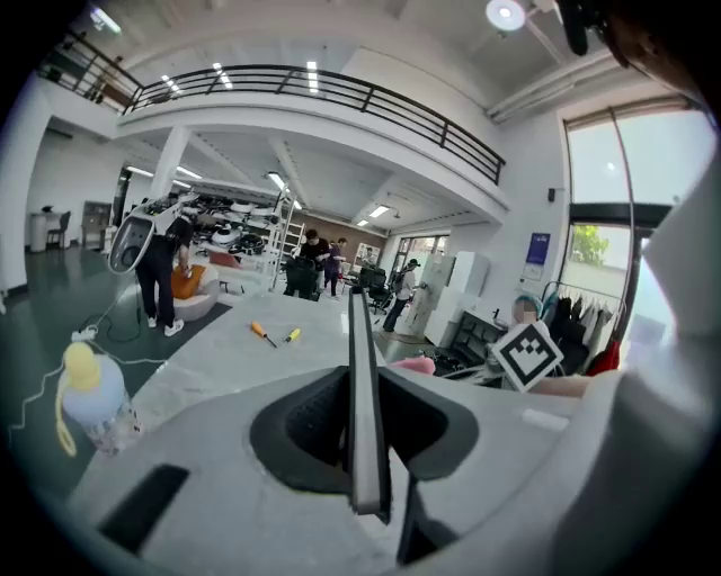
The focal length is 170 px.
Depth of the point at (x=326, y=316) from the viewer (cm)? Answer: I'd estimate 91.4 centimetres.
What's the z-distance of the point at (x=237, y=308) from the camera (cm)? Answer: Roughly 67.6 centimetres from the viewpoint.
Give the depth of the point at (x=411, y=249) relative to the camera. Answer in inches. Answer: 201.5 inches, roughly.
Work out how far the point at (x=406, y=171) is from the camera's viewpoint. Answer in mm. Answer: Its depth is about 2016 millimetres.
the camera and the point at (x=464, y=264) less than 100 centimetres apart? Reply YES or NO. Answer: NO
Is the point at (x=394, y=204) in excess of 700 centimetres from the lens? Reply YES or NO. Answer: NO
